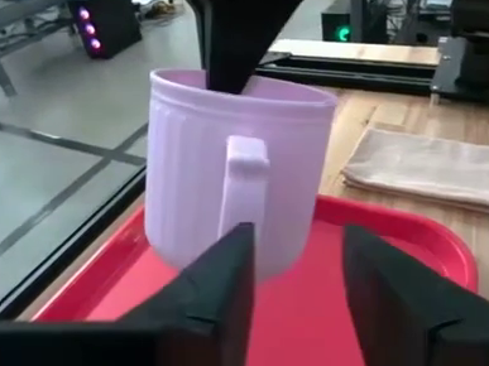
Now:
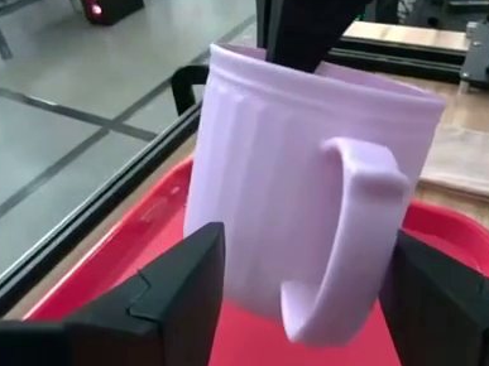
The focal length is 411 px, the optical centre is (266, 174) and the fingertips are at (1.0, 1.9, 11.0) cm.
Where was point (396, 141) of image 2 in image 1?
[291, 141]
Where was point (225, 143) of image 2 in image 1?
[162, 155]
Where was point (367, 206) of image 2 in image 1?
[244, 184]
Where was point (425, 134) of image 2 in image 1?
[319, 133]
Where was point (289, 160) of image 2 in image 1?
[208, 164]
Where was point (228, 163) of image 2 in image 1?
[165, 174]
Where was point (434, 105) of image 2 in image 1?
[319, 108]
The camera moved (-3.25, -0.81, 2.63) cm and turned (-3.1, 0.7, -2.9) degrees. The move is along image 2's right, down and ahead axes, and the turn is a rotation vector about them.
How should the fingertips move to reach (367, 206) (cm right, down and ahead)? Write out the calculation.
In image 1: (244, 184)
Lens distortion: small
With the camera's turn undone = (244, 184) rotated by (3.1, -0.7, 2.9) degrees = (239, 161)
Shift in x = 239 − 367 = -128 px
Pixels from centre = 239 − 266 = -27 px
Depth = (focal length × move right − pixels from centre × move ahead) ÷ shift = (411 × (-3.25) − (-27) × 2.63) ÷ (-128) = (-1335.75 − (-71.01)) ÷ (-128) = -1264.74 ÷ (-128) = 9.9 cm
Right of the camera = (x − centre x) × depth ÷ focal length = (367 − 266) × 9.9 ÷ 411 = 2.4 cm
Down from the camera = (y − centre y) × depth ÷ focal length = (206 − 174) × 9.9 ÷ 411 = 0.8 cm
Offset = (right, down, depth) − fingertips = (2.4, 0.8, 9.9) − (1.0, 1.9, 11.0) = (1.4, -1.1, -1.1) cm
Would closing now pinch that exact spot? maybe
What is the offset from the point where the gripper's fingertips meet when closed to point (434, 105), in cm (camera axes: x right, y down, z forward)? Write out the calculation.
In image 1: (319, 108)
Lens distortion: small
With the camera's turn undone = (319, 108) rotated by (3.1, -0.7, 2.9) degrees = (318, 88)
Shift in x = 318 − 434 = -116 px
Pixels from centre = 318 − 266 = 52 px
Depth = (focal length × move right − pixels from centre × move ahead) ÷ shift = (411 × (-3.25) − 52 × 2.63) ÷ (-116) = (-1335.75 − 136.76) ÷ (-116) = -1472.51 ÷ (-116) = 12.7 cm
Right of the camera = (x − centre x) × depth ÷ focal length = (434 − 266) × 12.7 ÷ 411 = 5.2 cm
Down from the camera = (y − centre y) × depth ÷ focal length = (105 − 174) × 12.7 ÷ 411 = -2.1 cm
Offset = (right, down, depth) − fingertips = (5.2, -2.1, 12.7) − (1.0, 1.9, 11.0) = (4.2, -4.0, 1.7) cm
Would closing now pinch that exact spot? no
